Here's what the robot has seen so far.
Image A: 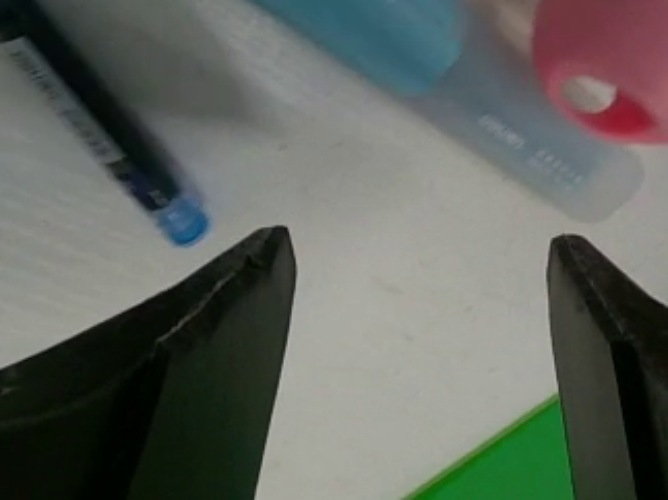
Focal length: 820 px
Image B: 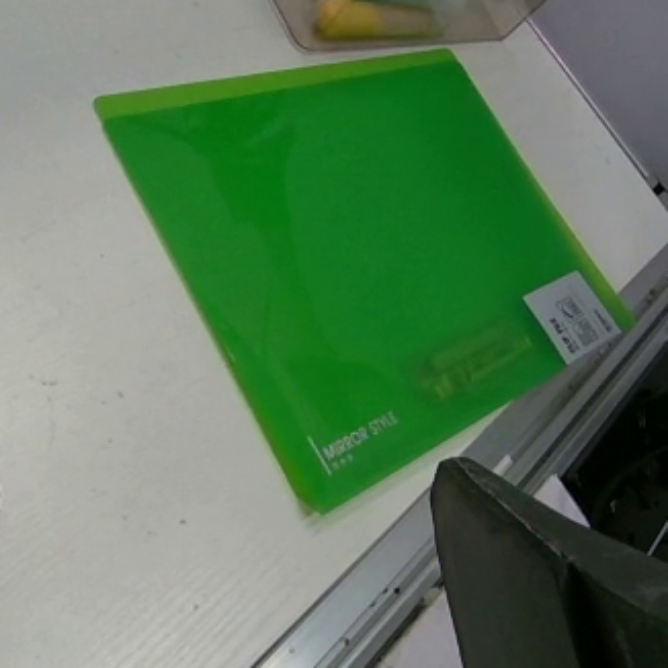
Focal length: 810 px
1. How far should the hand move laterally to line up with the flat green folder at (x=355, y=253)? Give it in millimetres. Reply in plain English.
Laterally, the flat green folder at (x=355, y=253) lies away from the gripper tips by 72 mm right.
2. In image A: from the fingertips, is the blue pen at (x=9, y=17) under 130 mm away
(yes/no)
yes
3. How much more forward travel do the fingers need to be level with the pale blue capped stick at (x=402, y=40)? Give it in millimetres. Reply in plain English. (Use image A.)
Depth-wise, along the approach, the pale blue capped stick at (x=402, y=40) lies in front of the fingers by 25 mm.
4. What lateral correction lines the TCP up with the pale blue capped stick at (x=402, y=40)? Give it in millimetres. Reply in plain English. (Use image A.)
To line the gripper up with the pale blue capped stick at (x=402, y=40), it needs to move 3 mm left.
